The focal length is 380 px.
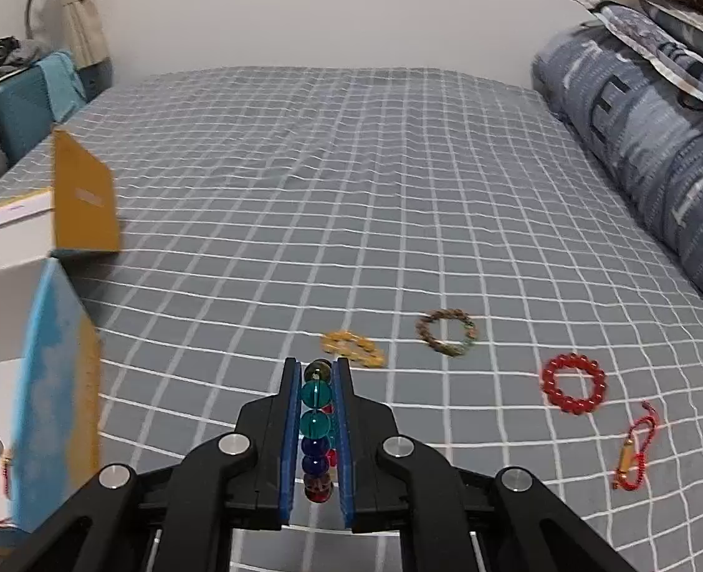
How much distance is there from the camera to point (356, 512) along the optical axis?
65 millimetres

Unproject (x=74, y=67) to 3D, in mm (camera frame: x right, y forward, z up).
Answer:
(-890, 855, 714)

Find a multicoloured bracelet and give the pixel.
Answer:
(316, 425)

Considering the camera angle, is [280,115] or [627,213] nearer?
[627,213]

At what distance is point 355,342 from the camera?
362mm

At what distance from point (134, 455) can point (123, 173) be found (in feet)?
1.996

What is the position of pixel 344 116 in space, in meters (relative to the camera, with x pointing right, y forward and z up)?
(-0.012, 0.827, 0.391)

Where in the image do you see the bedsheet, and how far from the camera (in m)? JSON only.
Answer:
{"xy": [310, 181], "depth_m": 0.614}

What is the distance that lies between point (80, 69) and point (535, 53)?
145.4 centimetres

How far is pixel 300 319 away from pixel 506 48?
103.4cm

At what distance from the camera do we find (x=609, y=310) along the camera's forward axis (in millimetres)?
399

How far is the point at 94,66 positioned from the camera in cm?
95.5

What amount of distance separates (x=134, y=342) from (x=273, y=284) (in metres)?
0.166

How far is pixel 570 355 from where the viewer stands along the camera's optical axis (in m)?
0.344

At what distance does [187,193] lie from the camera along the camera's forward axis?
0.586 meters

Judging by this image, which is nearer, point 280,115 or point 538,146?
point 538,146

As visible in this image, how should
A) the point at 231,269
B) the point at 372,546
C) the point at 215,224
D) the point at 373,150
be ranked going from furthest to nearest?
the point at 373,150 > the point at 215,224 > the point at 231,269 > the point at 372,546

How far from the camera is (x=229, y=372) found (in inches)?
12.86

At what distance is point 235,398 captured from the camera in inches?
12.03
